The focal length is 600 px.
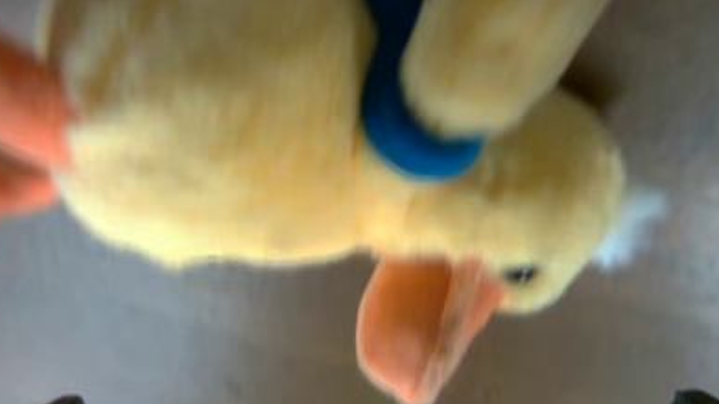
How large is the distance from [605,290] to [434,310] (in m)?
0.081

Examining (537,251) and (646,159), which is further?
(646,159)

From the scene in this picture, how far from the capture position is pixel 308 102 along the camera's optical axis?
9.0cm

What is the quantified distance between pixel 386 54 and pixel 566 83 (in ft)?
0.187

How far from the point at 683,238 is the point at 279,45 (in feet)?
0.392

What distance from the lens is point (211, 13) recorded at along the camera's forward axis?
8.4 centimetres

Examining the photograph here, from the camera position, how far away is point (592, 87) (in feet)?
0.434

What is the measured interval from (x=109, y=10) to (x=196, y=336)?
6.84 inches

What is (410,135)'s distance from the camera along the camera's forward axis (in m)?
0.093

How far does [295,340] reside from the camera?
0.724 ft

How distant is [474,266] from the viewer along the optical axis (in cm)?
11.0

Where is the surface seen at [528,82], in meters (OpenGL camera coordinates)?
(0.023, 0.016, -0.079)

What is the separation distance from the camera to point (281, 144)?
0.300 ft

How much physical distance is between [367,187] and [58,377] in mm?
251

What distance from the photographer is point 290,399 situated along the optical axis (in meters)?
0.248

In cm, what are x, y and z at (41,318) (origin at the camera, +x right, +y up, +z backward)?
(-13.4, -4.9, -25.7)

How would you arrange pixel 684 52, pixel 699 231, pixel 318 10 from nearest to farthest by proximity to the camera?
pixel 318 10 < pixel 684 52 < pixel 699 231

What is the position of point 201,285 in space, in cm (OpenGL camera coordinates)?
(-5.6, -3.0, -21.5)

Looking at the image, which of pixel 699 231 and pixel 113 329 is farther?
pixel 113 329

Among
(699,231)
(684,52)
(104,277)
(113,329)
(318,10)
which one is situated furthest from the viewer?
(113,329)

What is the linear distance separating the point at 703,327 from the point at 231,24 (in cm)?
15.7

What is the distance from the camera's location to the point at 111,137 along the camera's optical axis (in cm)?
8.7

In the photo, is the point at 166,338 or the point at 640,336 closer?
the point at 640,336
